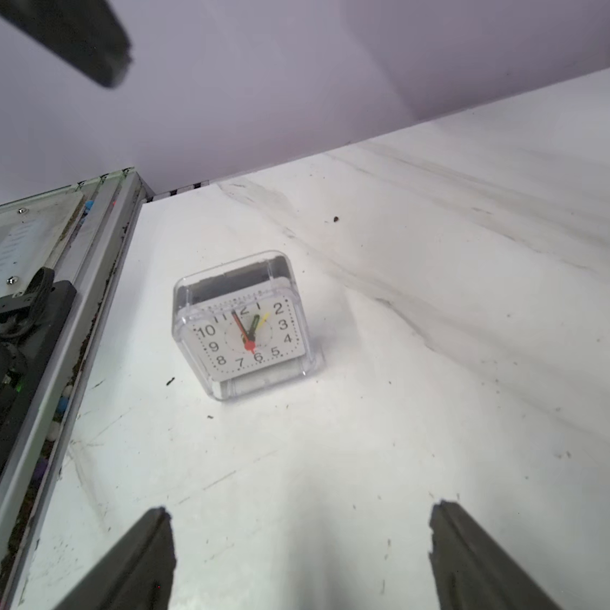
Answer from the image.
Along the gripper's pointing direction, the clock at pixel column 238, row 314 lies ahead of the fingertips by 0.088 m.
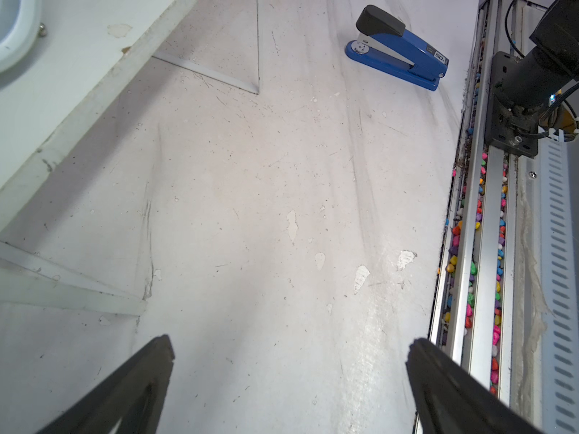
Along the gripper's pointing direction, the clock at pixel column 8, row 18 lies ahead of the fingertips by 0.062 m.
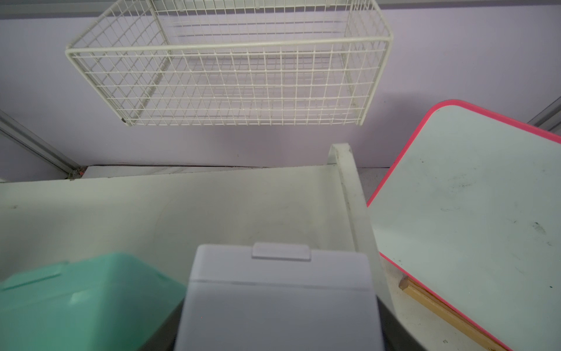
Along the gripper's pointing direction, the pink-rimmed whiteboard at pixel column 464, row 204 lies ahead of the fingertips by 0.158 m.
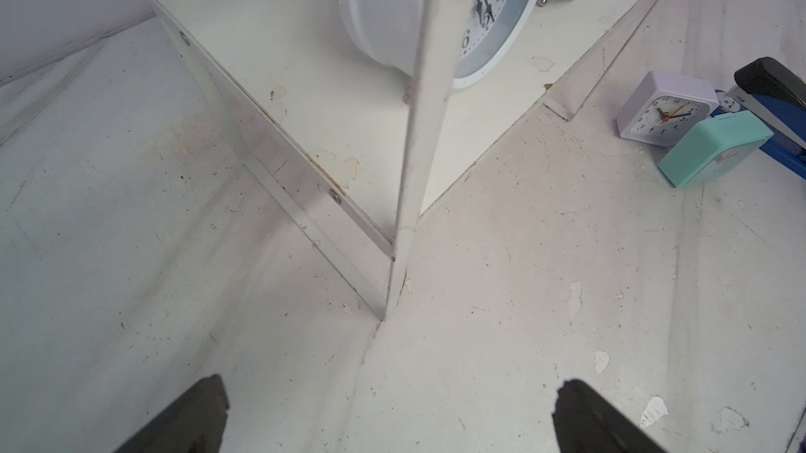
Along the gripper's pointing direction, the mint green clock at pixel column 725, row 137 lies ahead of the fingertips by 0.231 m.
